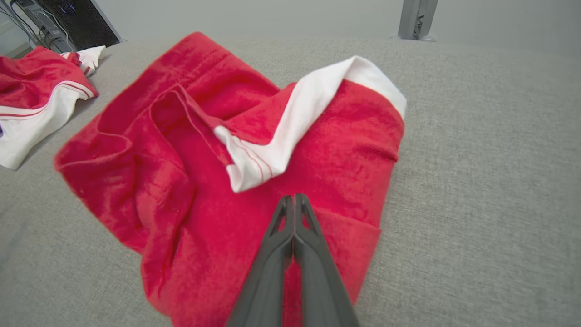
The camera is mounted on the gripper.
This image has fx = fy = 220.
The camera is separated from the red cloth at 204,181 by 0.124 meters.
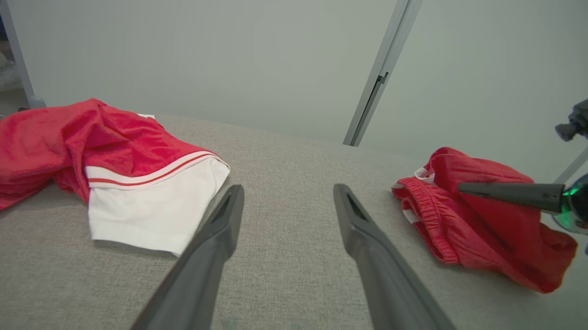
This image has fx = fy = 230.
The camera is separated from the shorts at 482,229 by 0.225 meters.
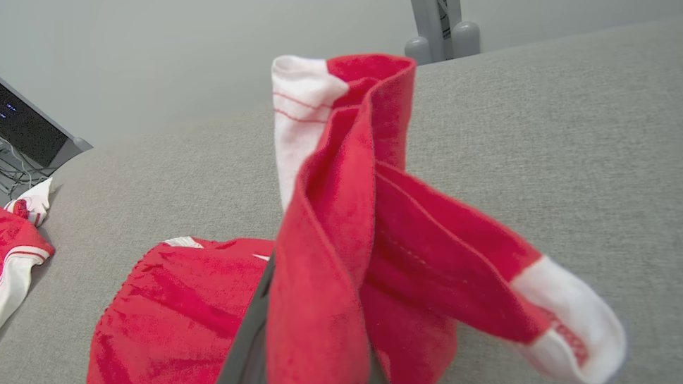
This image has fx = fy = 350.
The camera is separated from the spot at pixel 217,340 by 0.155 meters.
